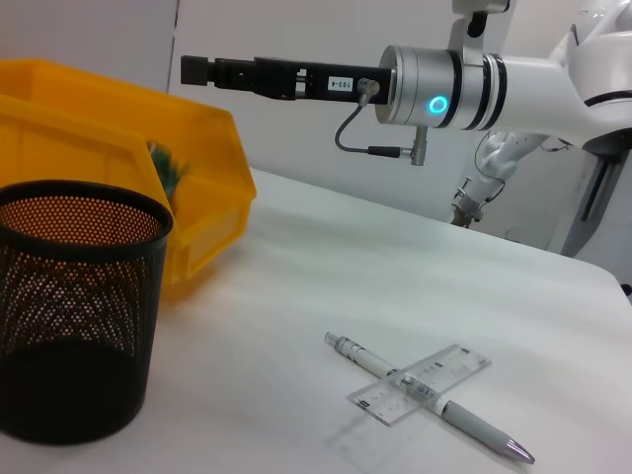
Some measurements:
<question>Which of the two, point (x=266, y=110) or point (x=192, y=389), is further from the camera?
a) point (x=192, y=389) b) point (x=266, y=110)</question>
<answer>b)</answer>
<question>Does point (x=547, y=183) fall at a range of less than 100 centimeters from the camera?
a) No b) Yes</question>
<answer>a)</answer>
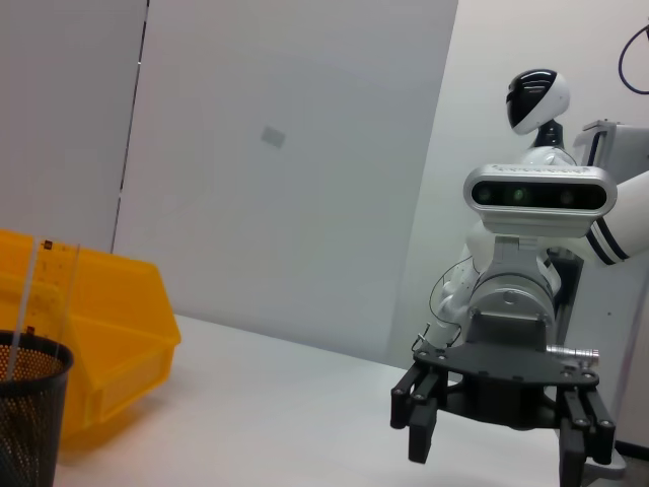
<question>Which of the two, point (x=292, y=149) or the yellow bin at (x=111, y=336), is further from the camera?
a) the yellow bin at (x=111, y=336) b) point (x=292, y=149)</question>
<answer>b)</answer>
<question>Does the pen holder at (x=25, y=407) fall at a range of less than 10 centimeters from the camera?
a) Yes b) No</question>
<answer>b)</answer>
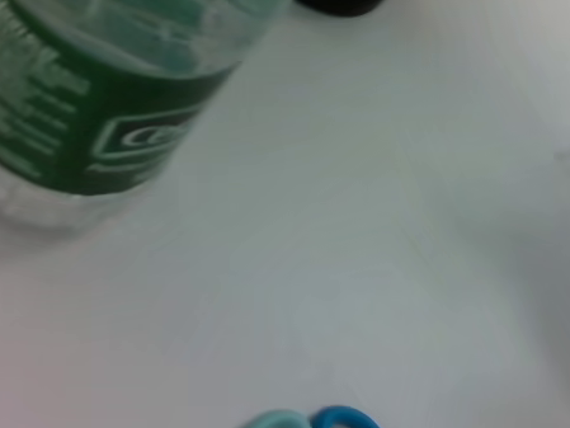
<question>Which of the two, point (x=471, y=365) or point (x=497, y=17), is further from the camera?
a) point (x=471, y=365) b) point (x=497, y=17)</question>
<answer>b)</answer>
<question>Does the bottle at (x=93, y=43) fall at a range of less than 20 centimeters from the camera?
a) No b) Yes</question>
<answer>b)</answer>
